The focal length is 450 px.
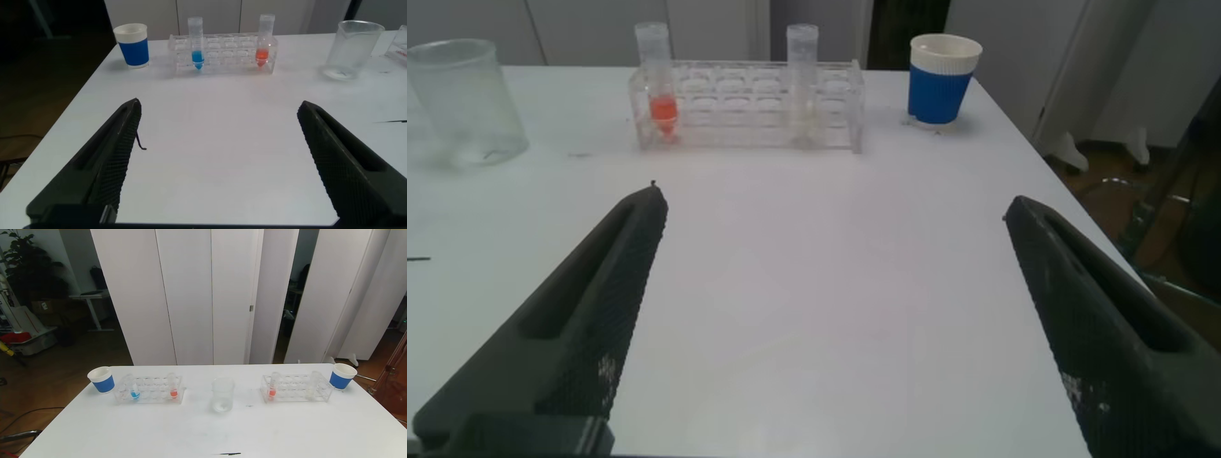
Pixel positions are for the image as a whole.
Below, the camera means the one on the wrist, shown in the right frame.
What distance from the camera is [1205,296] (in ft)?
4.079

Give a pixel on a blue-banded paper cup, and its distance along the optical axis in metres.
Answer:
[943, 78], 0.487 metres

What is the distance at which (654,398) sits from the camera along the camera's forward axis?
262mm

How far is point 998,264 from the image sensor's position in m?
0.359

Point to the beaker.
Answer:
(457, 103)

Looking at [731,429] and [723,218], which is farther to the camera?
[723,218]

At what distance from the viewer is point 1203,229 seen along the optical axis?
1355 millimetres

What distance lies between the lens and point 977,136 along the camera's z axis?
1.718 ft

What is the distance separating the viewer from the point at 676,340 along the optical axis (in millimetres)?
293

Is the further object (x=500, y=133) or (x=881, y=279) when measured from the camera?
(x=500, y=133)

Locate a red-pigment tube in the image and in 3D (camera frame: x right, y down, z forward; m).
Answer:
[655, 91], at (-0.166, -0.144, 0.459)

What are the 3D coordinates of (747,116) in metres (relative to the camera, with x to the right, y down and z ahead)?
(-0.071, -0.121, 0.477)

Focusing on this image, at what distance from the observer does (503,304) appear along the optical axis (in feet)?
1.012

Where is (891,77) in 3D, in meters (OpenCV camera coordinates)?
(0.113, -0.223, 0.658)

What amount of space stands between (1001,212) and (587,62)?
4.530ft

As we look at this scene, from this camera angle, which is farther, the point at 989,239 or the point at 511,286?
the point at 989,239

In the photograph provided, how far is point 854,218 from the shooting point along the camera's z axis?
398mm

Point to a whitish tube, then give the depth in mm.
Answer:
[803, 85], 458 mm

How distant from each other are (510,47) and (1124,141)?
2.288 meters

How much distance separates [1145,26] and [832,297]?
6.332 feet

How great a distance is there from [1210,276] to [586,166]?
166.7 cm

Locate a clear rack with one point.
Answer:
(747, 109)
